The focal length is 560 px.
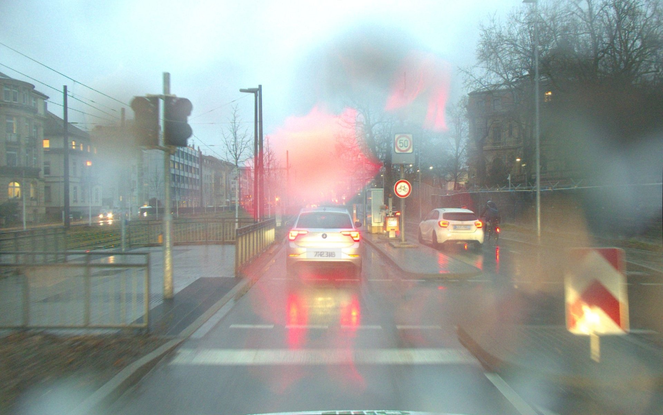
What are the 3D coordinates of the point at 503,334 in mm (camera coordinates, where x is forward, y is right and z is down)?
(5317, 1593, 1181)

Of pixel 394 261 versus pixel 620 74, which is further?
pixel 620 74

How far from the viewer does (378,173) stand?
19181 millimetres

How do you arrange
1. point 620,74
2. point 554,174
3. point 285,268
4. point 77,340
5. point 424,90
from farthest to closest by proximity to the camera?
point 620,74, point 424,90, point 285,268, point 77,340, point 554,174

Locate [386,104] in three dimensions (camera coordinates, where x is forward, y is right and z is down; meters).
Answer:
(18.84, 1.67, -3.22)

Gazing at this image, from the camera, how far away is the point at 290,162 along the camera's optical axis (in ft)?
38.4

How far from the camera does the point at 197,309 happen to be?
26.7 feet

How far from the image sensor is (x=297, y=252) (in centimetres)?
1162

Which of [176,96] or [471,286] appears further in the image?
[176,96]

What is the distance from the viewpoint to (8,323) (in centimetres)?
652

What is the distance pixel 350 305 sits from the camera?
11575 millimetres

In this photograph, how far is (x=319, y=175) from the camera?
11607 mm

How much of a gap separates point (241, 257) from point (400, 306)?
8642 millimetres

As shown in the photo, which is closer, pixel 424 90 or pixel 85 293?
pixel 85 293

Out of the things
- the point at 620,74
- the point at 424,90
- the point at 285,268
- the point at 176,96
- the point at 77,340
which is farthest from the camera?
the point at 620,74

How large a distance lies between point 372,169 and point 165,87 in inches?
433

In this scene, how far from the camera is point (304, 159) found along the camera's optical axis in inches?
459

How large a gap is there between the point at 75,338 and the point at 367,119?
45.7 feet

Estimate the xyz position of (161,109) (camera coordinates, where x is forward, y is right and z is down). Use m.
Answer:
(8.65, -2.72, -1.40)

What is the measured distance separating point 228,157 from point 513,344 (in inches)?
809

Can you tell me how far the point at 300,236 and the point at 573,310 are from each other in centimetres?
724

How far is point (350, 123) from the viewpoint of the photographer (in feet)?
62.2

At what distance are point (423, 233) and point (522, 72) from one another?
1409 centimetres
